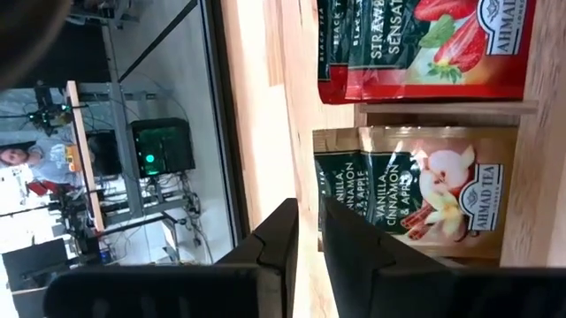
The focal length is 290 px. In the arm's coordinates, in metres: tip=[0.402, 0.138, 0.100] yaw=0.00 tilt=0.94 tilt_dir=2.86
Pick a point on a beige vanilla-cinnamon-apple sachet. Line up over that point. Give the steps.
Beige vanilla-cinnamon-apple sachet: at (424, 194)
Spot straight below the gripper: (375, 196)
Gap right in the picture ≈ 0.018 m
Gap up in the picture ≈ 0.003 m
Picture right, in the arm's axes = (cos(yaw), sin(yaw)) = (cos(0.00), sin(0.00)) = (1.000, 0.000)
Picture up, in the arm's axes = (-sin(yaw), cos(yaw)) = (0.000, 1.000)
Move = gap right × picture right + gap up × picture up = 0.018 × (1.000, 0.000) + 0.003 × (0.000, 1.000) = (0.018, 0.003) m
Target = tip + move = (0.402, 0.138) + (0.018, 0.003) = (0.420, 0.141) m
Distance to move = √(0.018² + 0.003²) = 0.018 m
Lined up already (within 0.02 m)? 0.018 < 0.02, so yes
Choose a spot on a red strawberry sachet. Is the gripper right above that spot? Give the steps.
Red strawberry sachet: at (432, 44)
Spot straight below the gripper: (375, 196)
Gap right in the picture ≈ 0.023 m
Gap up in the picture ≈ 0.064 m
Picture right, in the arm's axes = (cos(yaw), sin(yaw)) = (cos(0.00), sin(0.00)) = (1.000, 0.000)
Picture up, in the arm's axes = (-sin(yaw), cos(yaw)) = (0.000, 1.000)
Move = gap right × picture right + gap up × picture up = 0.023 × (1.000, 0.000) + 0.064 × (0.000, 1.000) = (0.023, 0.064) m
Target = tip + move = (0.402, 0.138) + (0.023, 0.064) = (0.425, 0.202) m
Distance to move = √(0.023² + 0.064²) = 0.068 m
Lined up (within 0.02 m)? 0.068 ≥ 0.02, so no
